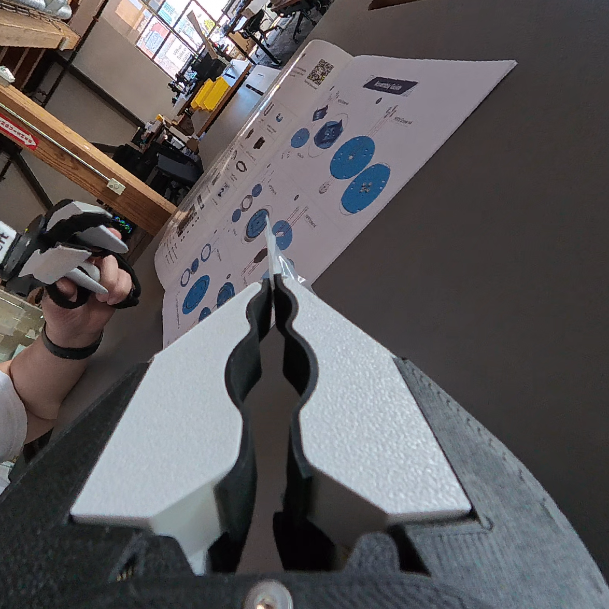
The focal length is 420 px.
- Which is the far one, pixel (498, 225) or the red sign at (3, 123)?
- The red sign at (3, 123)
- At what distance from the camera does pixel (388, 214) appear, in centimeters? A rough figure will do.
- About 22 cm
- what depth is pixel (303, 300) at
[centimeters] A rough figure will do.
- About 12 cm
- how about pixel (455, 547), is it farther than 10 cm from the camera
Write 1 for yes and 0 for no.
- 0
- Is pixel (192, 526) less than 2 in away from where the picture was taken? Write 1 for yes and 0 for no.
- 0
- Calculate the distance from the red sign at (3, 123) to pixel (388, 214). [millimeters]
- About 3775 mm
